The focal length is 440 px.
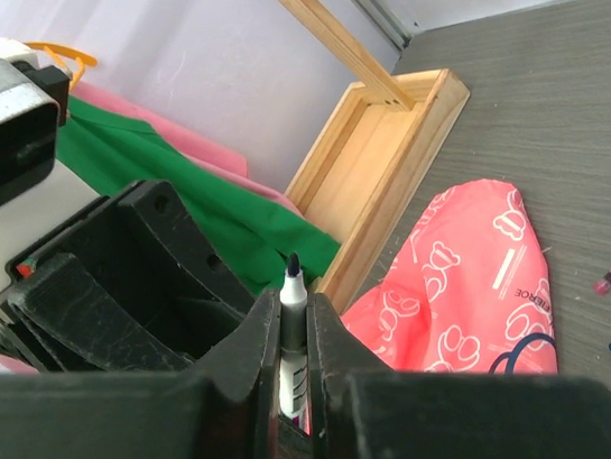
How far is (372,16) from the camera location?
82.7 cm

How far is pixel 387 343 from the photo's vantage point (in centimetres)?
41.2

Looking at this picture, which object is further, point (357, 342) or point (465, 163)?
point (465, 163)

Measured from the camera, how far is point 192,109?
2.358ft

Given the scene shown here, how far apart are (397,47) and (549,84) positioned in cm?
40.6

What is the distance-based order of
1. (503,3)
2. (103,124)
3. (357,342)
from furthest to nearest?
(503,3)
(103,124)
(357,342)

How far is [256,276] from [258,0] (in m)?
0.45

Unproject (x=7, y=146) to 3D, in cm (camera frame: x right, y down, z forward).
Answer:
(-9.3, -2.6, 13.6)

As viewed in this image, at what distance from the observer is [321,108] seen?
82.6cm

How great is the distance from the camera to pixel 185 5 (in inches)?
26.79

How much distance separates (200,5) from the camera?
69.0 cm

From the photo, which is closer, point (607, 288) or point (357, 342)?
point (357, 342)

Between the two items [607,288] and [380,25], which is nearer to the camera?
[607,288]

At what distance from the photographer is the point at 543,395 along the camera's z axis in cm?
3.3

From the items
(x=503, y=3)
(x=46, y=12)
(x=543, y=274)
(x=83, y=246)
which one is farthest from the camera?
(x=503, y=3)

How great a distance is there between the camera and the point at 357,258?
57.5cm

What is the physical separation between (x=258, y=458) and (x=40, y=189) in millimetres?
147

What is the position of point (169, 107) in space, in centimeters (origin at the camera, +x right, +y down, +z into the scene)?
(-21.5, -19.3, 70.3)

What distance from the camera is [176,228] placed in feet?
0.58

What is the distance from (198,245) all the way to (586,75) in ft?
1.64

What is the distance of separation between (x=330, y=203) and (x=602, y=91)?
394 millimetres

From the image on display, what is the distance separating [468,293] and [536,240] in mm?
82

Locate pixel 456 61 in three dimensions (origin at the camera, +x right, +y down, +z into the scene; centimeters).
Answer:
(23.1, -25.6, 68.1)
